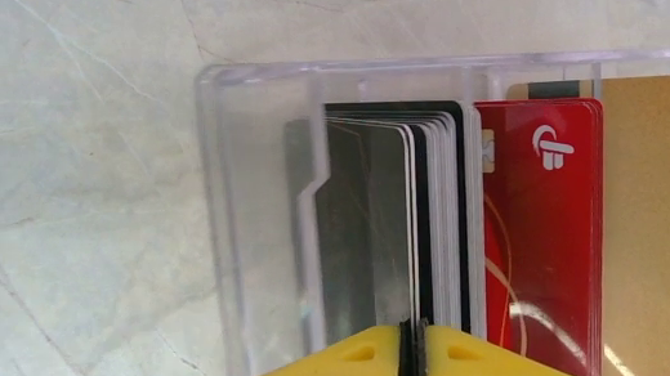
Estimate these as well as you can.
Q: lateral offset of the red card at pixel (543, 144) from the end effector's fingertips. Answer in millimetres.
right 32 mm

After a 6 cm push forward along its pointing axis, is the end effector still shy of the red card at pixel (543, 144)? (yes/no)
no

